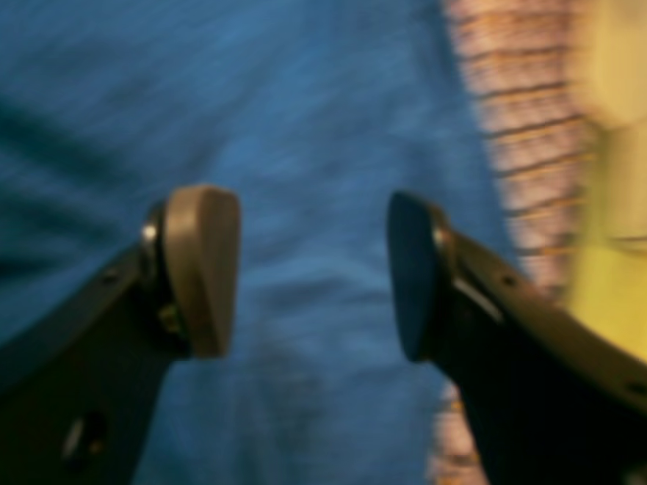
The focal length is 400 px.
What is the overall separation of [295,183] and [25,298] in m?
0.117

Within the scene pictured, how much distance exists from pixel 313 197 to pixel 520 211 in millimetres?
155

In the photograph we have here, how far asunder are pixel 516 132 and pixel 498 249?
9.7cm

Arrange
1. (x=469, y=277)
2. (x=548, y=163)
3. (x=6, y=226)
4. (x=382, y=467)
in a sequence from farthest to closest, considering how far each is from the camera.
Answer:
(x=548, y=163) > (x=382, y=467) > (x=6, y=226) > (x=469, y=277)

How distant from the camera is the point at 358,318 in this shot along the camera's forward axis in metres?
0.198

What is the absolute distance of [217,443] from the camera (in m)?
0.155

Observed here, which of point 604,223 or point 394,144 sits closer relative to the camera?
point 394,144

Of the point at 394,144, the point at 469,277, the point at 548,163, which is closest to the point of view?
the point at 469,277

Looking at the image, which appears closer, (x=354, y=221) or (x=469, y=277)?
(x=469, y=277)

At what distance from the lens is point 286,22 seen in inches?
8.24

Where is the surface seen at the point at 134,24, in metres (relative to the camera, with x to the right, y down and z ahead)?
(-0.082, -0.094, 0.172)

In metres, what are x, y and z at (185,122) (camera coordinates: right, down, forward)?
(-0.060, -0.052, 0.175)

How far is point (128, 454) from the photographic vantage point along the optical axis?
0.077 meters

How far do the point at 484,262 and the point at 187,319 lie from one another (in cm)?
6.4

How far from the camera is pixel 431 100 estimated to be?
24.4 cm

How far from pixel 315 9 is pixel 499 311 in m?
0.206

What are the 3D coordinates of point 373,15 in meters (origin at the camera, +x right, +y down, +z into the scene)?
(0.029, -0.133, 0.239)

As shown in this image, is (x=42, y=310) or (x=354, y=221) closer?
(x=42, y=310)

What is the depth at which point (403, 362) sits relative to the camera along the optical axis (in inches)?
8.11

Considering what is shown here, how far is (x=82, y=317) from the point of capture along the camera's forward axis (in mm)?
68

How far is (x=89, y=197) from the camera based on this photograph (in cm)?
15.1

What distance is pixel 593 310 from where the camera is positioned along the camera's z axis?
27.5 centimetres

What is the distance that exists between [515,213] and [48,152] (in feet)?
0.859
